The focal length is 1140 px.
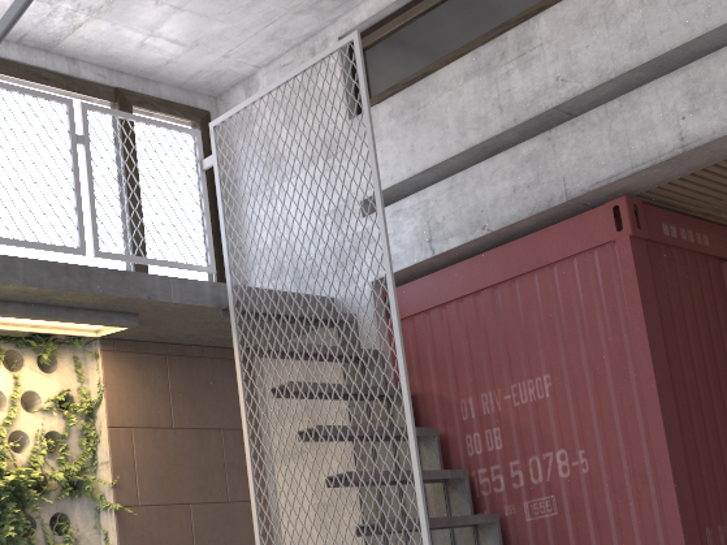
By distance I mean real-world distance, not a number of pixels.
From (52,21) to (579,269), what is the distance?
3764 millimetres

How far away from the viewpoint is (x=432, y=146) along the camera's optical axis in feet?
23.7

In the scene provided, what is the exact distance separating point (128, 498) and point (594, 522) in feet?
9.52

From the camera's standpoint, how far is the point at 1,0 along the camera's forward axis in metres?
7.31

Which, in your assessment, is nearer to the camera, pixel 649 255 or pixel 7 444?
pixel 649 255

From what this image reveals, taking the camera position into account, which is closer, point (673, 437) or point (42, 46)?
point (673, 437)

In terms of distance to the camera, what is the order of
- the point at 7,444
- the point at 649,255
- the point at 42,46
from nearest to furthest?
the point at 649,255 < the point at 7,444 < the point at 42,46

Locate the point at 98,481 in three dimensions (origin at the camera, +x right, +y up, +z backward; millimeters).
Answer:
(-1644, -1301, -7062)

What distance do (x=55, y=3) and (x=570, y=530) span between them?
4.52 meters

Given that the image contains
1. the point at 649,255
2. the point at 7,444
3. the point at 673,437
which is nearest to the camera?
the point at 673,437

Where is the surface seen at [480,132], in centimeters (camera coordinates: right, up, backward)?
(71, 84, -694)

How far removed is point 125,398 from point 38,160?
1.68 m

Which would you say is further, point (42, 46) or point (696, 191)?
point (42, 46)

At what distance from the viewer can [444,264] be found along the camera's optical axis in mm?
7310

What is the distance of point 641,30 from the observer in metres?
6.19

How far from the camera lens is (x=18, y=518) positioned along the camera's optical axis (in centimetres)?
665

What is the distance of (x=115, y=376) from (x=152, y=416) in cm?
36

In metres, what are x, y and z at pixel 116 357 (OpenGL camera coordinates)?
(-1.58, -0.55, -7.36)

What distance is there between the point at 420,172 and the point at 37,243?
2.39 metres

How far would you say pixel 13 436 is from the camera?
23.1ft

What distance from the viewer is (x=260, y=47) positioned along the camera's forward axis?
27.1ft

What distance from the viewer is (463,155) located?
7.09 metres

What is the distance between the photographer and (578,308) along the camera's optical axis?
21.1 feet
